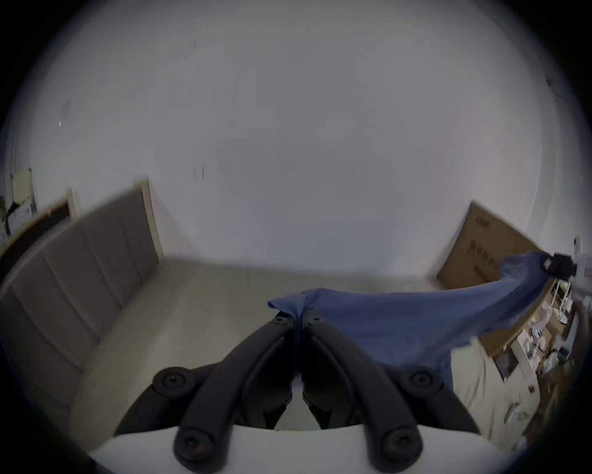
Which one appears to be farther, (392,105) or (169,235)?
(169,235)

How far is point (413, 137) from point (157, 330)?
105.3cm

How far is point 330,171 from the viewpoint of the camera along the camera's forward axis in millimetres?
553

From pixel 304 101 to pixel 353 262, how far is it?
0.662 metres

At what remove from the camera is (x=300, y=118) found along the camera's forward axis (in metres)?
0.463

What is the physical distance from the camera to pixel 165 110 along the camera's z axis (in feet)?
1.319

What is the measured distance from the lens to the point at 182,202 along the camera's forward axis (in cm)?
58.9

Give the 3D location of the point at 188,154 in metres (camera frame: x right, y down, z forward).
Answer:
(-0.380, -0.295, 0.499)

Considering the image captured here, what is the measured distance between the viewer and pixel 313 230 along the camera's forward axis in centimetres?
66.6

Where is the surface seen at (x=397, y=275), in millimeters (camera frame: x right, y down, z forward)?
(492, 183, 754)

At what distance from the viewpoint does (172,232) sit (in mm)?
652

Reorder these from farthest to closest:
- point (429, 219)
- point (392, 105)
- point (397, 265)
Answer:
point (397, 265), point (429, 219), point (392, 105)

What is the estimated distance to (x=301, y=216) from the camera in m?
0.637

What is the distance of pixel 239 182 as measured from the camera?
56.6 cm

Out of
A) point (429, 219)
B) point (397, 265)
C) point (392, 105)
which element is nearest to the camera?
point (392, 105)

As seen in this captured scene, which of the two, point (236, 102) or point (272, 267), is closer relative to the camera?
point (236, 102)

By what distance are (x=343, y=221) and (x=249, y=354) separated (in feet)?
2.070

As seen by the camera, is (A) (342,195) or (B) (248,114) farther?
(A) (342,195)

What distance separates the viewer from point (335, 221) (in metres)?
0.649

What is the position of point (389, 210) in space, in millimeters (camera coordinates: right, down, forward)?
(368, -109, 627)

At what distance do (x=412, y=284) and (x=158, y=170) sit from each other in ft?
3.979

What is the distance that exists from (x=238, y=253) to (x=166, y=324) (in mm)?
405

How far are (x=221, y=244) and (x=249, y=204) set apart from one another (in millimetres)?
224
